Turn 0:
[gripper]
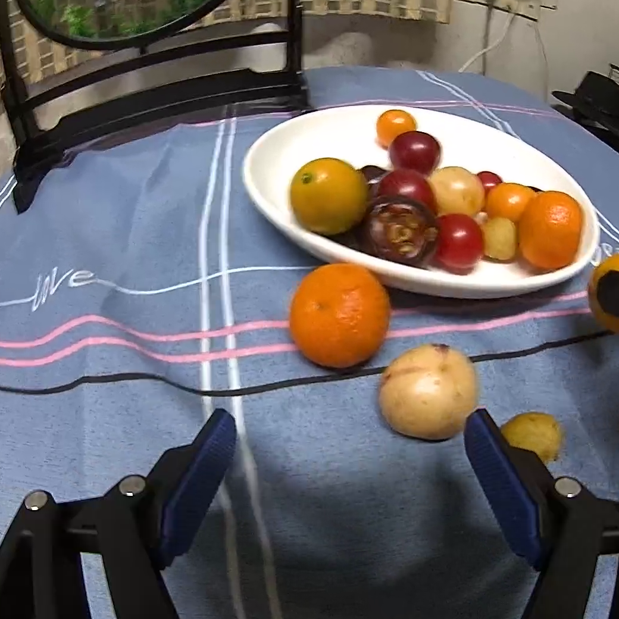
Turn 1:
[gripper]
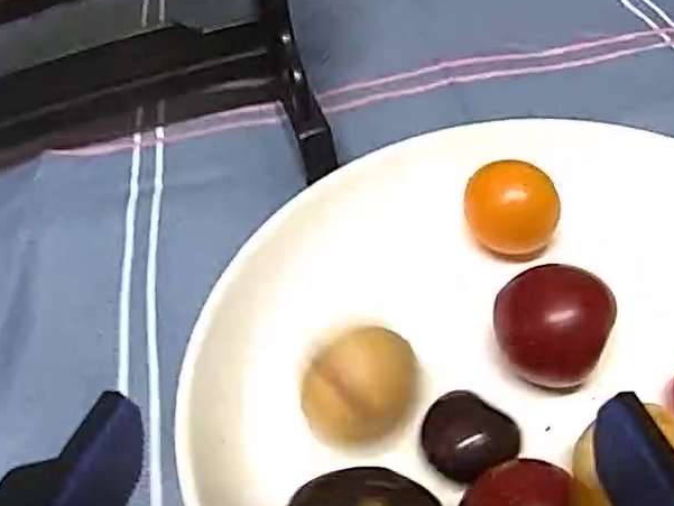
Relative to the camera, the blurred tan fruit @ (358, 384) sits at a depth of 20 centimeters.
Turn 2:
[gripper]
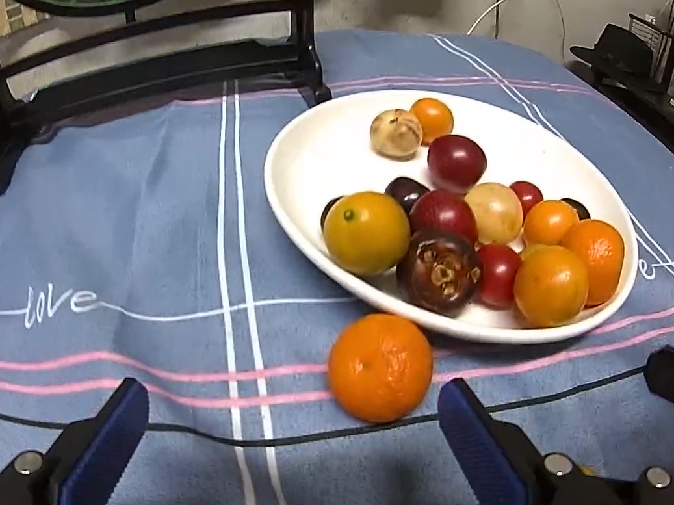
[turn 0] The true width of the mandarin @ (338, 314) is 4 centimeters.
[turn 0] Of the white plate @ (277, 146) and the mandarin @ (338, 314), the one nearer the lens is the mandarin.
